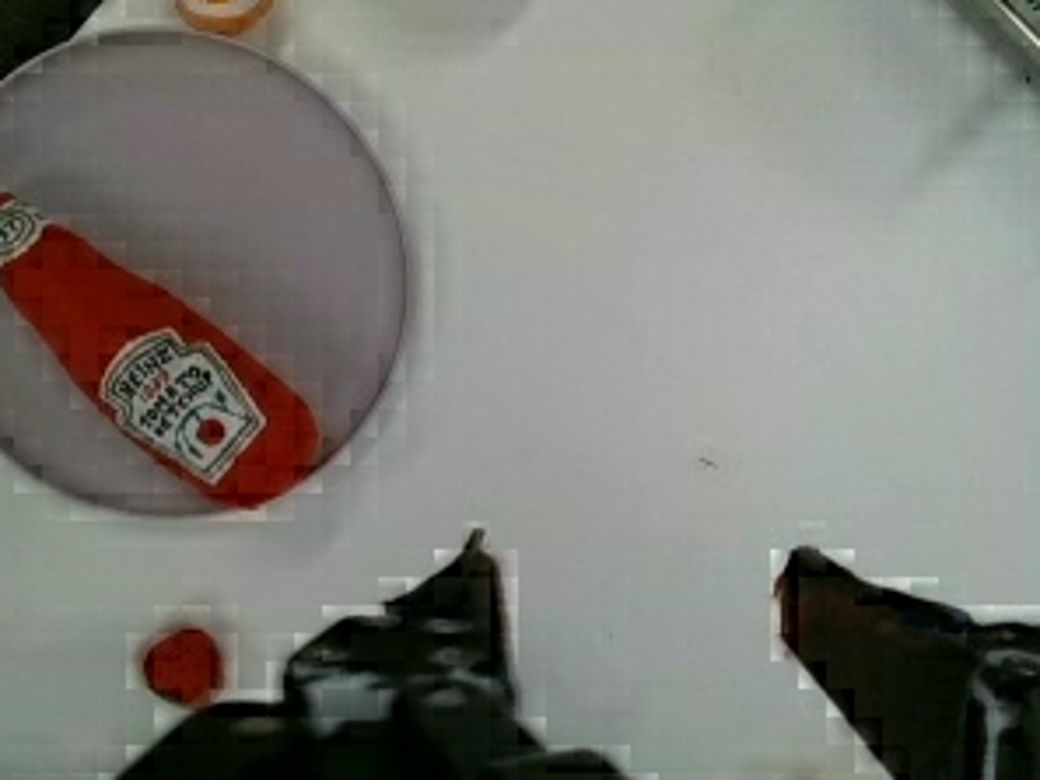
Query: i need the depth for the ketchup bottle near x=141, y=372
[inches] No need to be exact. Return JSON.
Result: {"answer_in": 20}
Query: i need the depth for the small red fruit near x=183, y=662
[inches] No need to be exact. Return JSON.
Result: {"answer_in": 22}
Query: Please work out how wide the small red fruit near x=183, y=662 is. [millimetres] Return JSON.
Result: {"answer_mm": 42}
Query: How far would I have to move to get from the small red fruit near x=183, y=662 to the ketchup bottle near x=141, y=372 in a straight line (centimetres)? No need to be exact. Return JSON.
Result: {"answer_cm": 16}
